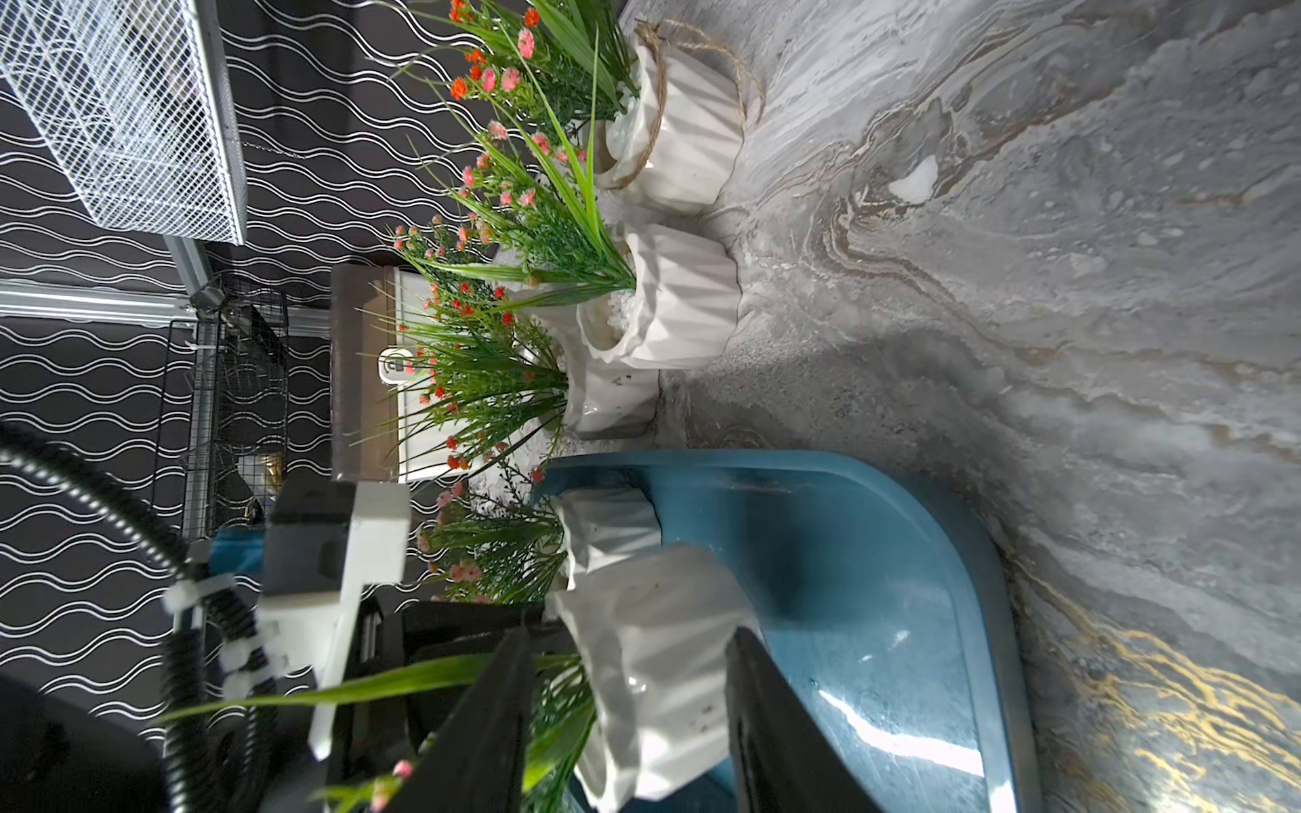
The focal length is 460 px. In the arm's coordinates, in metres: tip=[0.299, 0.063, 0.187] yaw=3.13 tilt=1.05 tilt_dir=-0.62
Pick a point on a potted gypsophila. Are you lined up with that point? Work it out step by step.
Potted gypsophila: pixel (648, 280)
Going straight down, the gripper lands at: (972, 542)
Error right in the image ≈ -0.129 m
Error up in the image ≈ 0.126 m
Image right, in the arm's axes = (cos(yaw), sin(yaw)) = (cos(3.13), sin(3.13)) = (-1.000, 0.012)
Image up, in the arm's axes = (-sin(yaw), cos(yaw)) = (-0.012, -1.000)
Move = error right · image right + error up · image up = -0.129 · (-1.000, 0.012) + 0.126 · (-0.012, -1.000) = (0.127, -0.128) m
Goal = tip + move = (0.299, 0.063) + (0.127, -0.128) = (0.426, -0.065) m
Distance to move = √(0.127² + (-0.128)²) = 0.180 m
Lined up (within 0.02 m)? 0.180 ≥ 0.02, so no
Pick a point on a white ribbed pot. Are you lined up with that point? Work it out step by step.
White ribbed pot: pixel (688, 292)
Going straight down, the gripper lands at: (972, 542)
Error right in the image ≈ -0.125 m
Error up in the image ≈ 0.123 m
Image right, in the arm's axes = (cos(yaw), sin(yaw)) = (cos(3.13), sin(3.13)) = (-1.000, 0.012)
Image up, in the arm's axes = (-sin(yaw), cos(yaw)) = (-0.012, -1.000)
Move = error right · image right + error up · image up = -0.125 · (-1.000, 0.012) + 0.123 · (-0.012, -1.000) = (0.124, -0.124) m
Goal = tip + move = (0.299, 0.063) + (0.124, -0.124) = (0.423, -0.061) m
Distance to move = √(0.124² + (-0.124)²) = 0.175 m
Lined up (within 0.02 m)? 0.175 ≥ 0.02, so no
